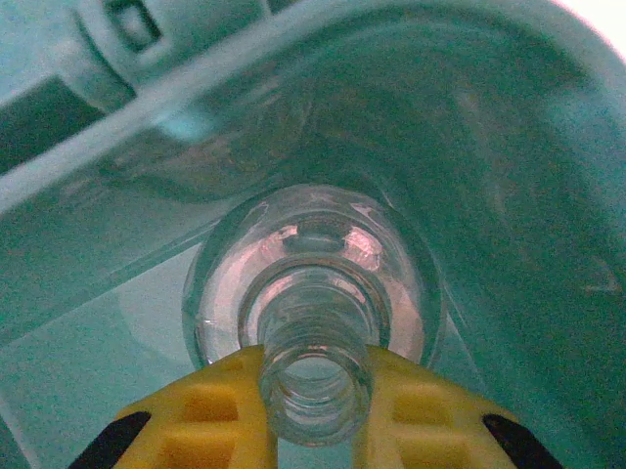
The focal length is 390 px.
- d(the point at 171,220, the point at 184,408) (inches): 4.4
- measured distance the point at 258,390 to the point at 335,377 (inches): 0.6
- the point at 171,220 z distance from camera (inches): 6.5
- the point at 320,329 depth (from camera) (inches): 3.0
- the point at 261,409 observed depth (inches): 2.6
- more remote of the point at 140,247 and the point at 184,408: point at 140,247
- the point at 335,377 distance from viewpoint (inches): 3.0
